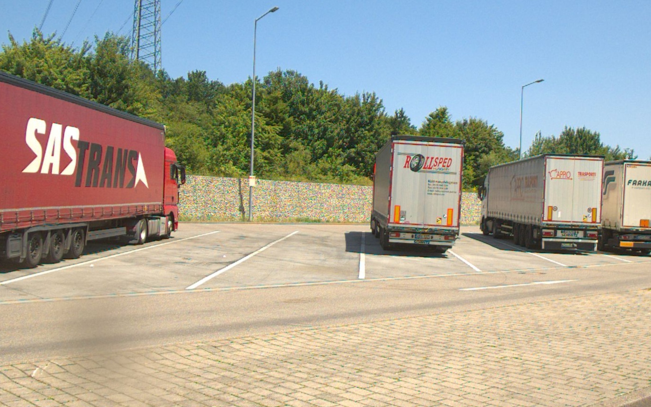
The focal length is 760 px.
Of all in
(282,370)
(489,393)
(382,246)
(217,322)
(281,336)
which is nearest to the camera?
(489,393)

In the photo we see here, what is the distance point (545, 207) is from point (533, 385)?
2854cm

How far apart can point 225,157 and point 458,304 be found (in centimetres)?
3916

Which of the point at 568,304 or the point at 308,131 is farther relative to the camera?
the point at 308,131

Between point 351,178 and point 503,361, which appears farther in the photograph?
point 351,178

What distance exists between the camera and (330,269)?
21.0 m

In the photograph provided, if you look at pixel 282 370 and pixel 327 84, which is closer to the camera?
pixel 282 370

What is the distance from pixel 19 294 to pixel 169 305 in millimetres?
3176

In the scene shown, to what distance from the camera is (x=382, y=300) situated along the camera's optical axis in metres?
13.7

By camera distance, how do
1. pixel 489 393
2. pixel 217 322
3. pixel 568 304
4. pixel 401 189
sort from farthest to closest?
pixel 401 189 > pixel 568 304 > pixel 217 322 > pixel 489 393

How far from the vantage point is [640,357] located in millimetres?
7866

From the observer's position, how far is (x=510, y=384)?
6.57 m

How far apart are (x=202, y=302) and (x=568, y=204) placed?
22.1m

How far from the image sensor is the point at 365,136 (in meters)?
60.0

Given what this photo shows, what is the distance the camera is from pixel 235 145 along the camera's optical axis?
51751mm

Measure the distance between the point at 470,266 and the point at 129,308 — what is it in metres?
13.5

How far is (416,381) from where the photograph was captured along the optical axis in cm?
653

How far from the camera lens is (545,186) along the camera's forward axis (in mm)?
31587

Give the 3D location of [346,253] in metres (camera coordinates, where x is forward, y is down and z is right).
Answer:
(26.28, 1.66, 0.72)

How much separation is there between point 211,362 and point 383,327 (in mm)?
2750

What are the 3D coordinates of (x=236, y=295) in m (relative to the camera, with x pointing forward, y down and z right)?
(14.46, 1.65, -1.67)

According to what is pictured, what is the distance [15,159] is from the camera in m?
16.8

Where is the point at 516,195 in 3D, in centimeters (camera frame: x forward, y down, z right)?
(3723, -39, 940)
